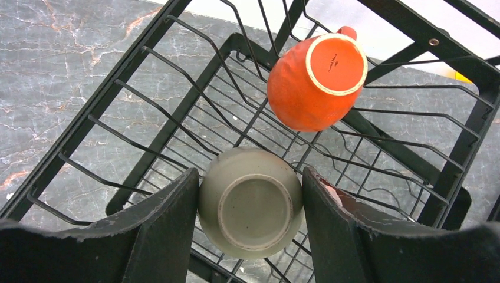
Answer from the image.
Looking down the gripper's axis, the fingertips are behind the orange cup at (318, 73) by 4.3 cm.
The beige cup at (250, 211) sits 3.0 cm from the gripper's fingertips.
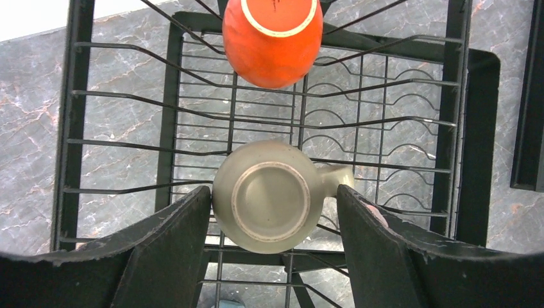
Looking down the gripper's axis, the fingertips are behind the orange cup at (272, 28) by 5.3 cm.
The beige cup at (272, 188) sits 1.8 cm from the gripper's fingertips.
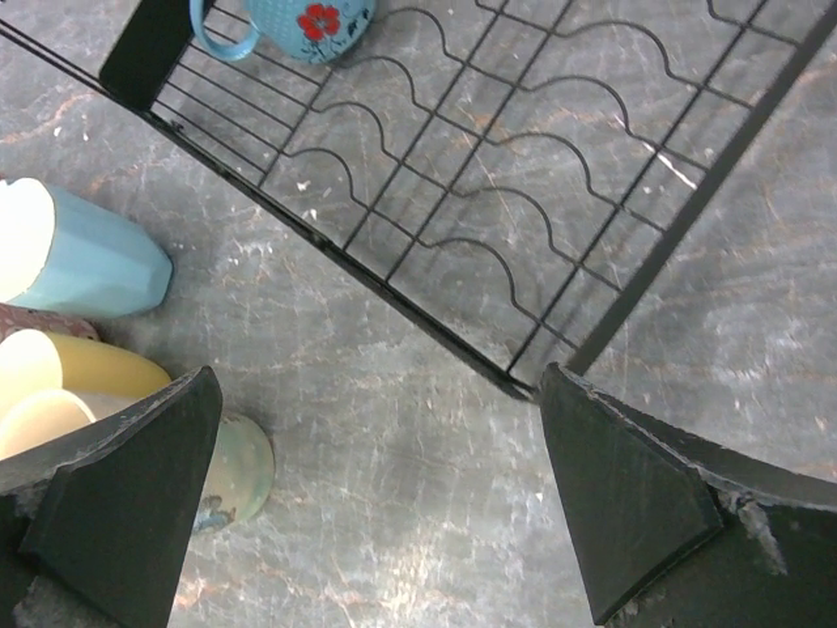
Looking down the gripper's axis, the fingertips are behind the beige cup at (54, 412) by 6.1 cm.
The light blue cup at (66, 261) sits 29.0 cm from the gripper's fingertips.
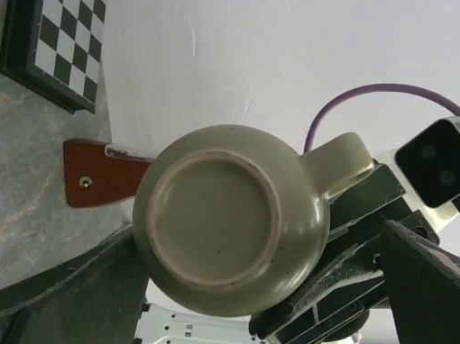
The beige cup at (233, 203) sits 3.9 cm from the gripper's fingertips.
